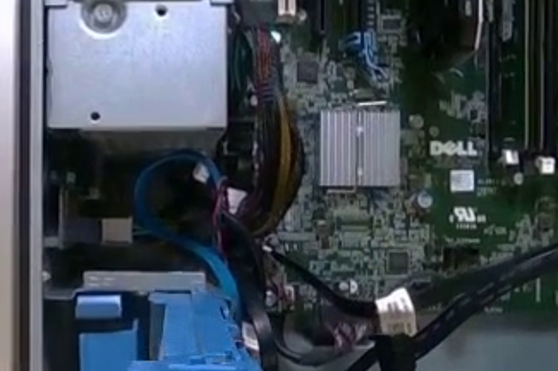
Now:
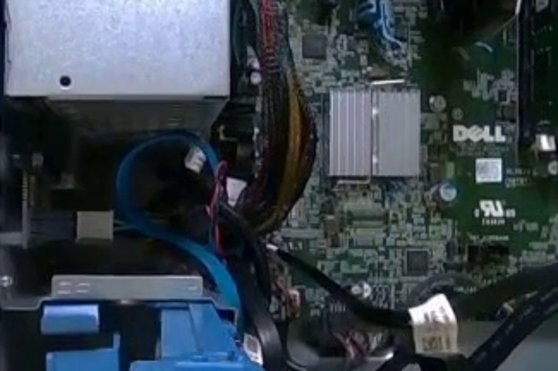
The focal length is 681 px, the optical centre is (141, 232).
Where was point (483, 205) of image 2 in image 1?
[457, 211]
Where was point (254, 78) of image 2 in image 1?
[253, 100]
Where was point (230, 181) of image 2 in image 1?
[232, 191]
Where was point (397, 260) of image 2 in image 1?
[380, 260]
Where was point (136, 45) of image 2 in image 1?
[152, 87]
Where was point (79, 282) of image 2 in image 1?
[105, 277]
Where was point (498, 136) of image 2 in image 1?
[470, 150]
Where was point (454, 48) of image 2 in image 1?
[431, 73]
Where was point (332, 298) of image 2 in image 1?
[319, 292]
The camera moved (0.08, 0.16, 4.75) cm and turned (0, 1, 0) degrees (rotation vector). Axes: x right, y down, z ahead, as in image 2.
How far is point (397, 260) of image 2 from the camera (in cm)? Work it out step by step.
Match in image 1: (380, 260)
Lens distortion: small
Without the rotation = (380, 260) rotated by (0, -1, 0) degrees = (367, 260)
Disparity in x = 367 - 397 = -30 px
Pixels from centre = 367 - 141 = 226 px
Depth = (focal length * move right - pixels from centre * move ahead) / disparity = (681 * 0.08 - 226 * 4.75) / (-30) = (54.48 - 1073.5) / (-30) = -1019.02 / (-30) = 34.0 cm
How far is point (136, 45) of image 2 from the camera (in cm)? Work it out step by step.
Match in image 1: (152, 87)
Lens distortion: small
Without the rotation = (152, 87) rotated by (0, -1, 0) degrees = (140, 87)
Disparity in y = 87 - 45 = 42 px
Pixels from centre = 87 - 232 = -145 px
Depth = (focal length * move down - pixels from centre * move ahead) / disparity = (681 * 0.16 - (-145) * 4.75) / 42 = (108.96 - (-688.75)) / 42 = 797.71 / 42 = 19.0 cm
